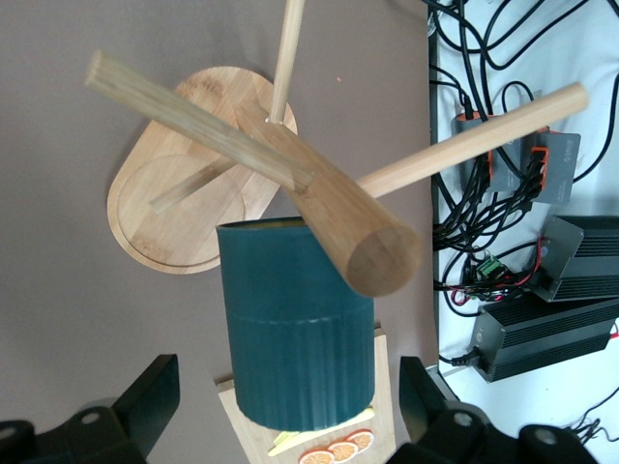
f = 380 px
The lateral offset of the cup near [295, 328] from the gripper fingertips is 0.003 m to the right.
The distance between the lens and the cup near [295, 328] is 0.161 m.
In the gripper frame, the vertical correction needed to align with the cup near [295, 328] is 0.023 m up.
